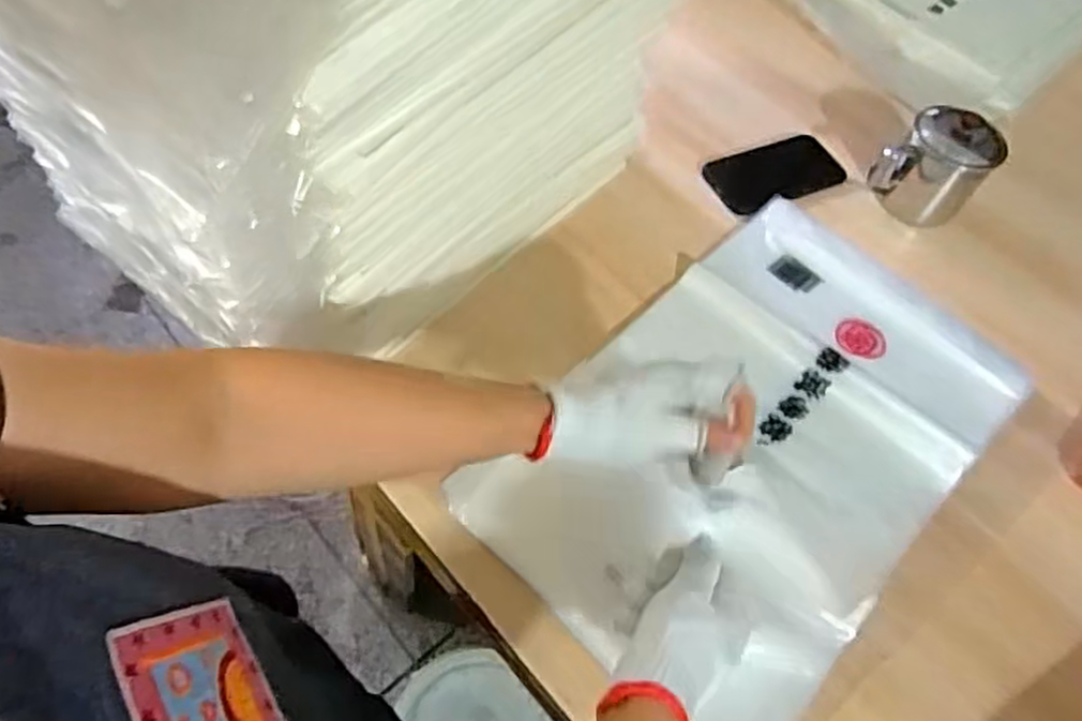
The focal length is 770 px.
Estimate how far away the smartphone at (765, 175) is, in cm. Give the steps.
Edge pixels: (714, 193), (831, 154)
Real size across the view ≈ 13.5 cm
Size in the image = sqrt((831 - 714)^2 + (193 - 154)^2) = 123 px
Depth = focal length * real size / size in the image = 770 * 13.5 / 123 = 84.5 cm
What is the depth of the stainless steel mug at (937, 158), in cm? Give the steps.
Edge pixels: (982, 116), (889, 215)
Real size across the view ≈ 13.9 cm
Size in the image = sqrt((982 - 889)^2 + (215 - 116)^2) = 136 px
Depth = focal length * real size / size in the image = 770 * 13.9 / 136 = 78.7 cm
